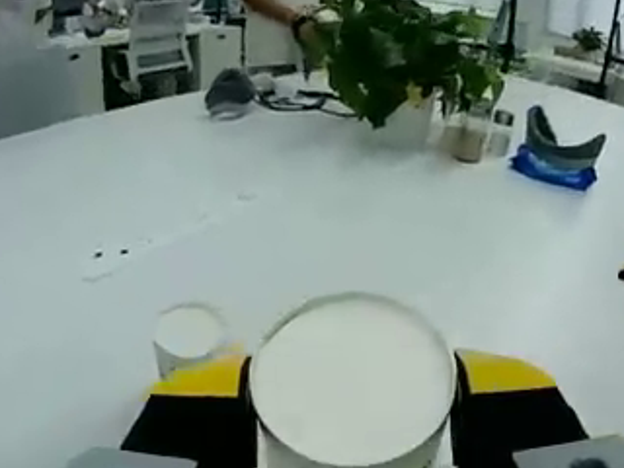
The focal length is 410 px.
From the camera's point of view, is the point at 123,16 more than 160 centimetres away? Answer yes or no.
yes
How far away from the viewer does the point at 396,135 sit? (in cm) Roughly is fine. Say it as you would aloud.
eighty centimetres
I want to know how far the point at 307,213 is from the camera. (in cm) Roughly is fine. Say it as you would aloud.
fifty-eight centimetres
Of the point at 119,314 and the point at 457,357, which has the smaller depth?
the point at 457,357
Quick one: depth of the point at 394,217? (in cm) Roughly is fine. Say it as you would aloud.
fifty-eight centimetres
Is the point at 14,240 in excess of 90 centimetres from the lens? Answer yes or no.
no
